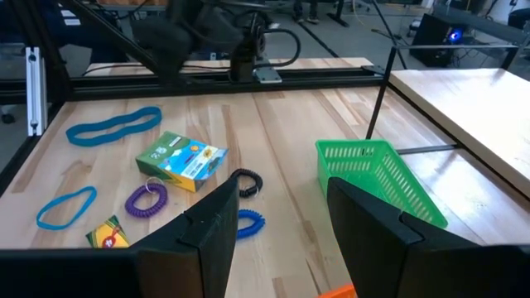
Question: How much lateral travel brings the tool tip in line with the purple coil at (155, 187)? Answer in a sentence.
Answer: With respect to the gripper tips, the lateral displacement of the purple coil at (155, 187) is 16 cm to the left.

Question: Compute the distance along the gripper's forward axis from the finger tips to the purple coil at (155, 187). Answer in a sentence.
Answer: Moving straight along its axis, the tool tip reaches the level of the purple coil at (155, 187) after 23 cm.

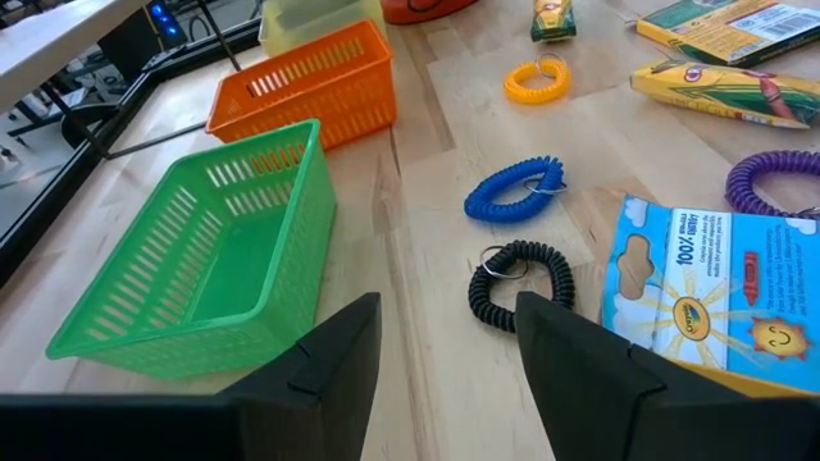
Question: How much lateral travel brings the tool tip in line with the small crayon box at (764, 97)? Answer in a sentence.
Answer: With respect to the gripper tips, the lateral displacement of the small crayon box at (764, 97) is 17 cm to the right.

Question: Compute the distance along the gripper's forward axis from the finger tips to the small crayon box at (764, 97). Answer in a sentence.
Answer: Moving straight along its axis, the tool tip reaches the level of the small crayon box at (764, 97) after 13 cm.

